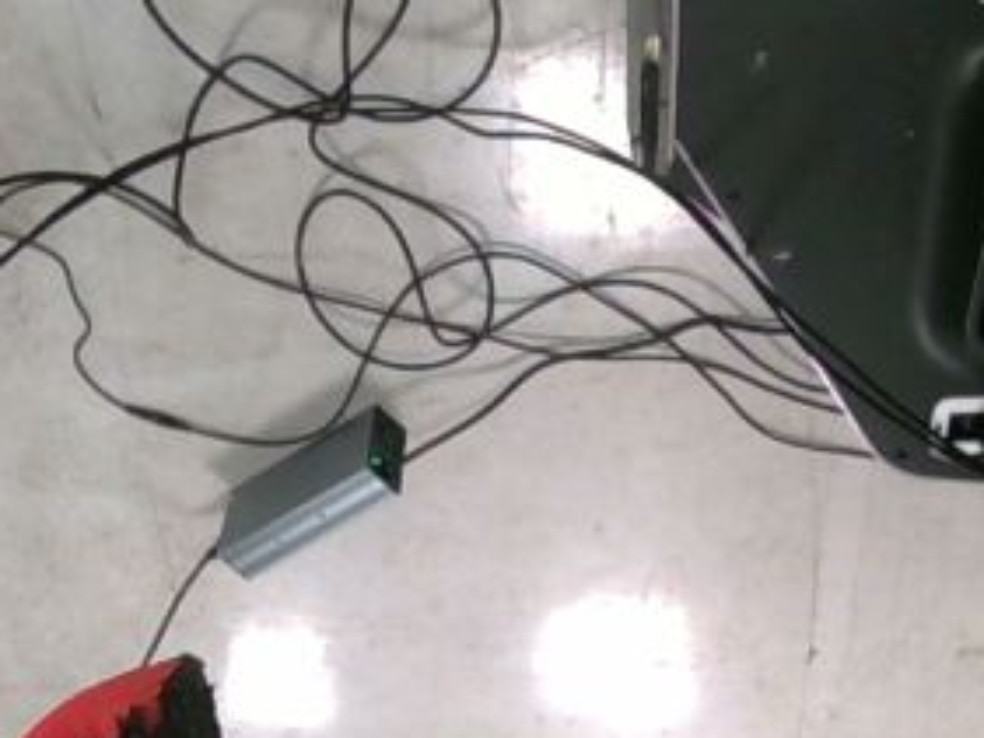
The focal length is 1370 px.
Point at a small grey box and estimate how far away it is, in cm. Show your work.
Location: (344, 470)
Edge pixels: (218, 545), (405, 436)
Apparent size = sqrt((405 - 218)^2 + (545 - 436)^2) = 216 px
Physical size: about 22.6 cm
Depth = focal length * physical size / apparent size = 1370 * 22.6 / 216 = 143.3 cm
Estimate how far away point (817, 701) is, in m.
1.81
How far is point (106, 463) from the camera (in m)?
1.47
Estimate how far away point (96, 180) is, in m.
1.23
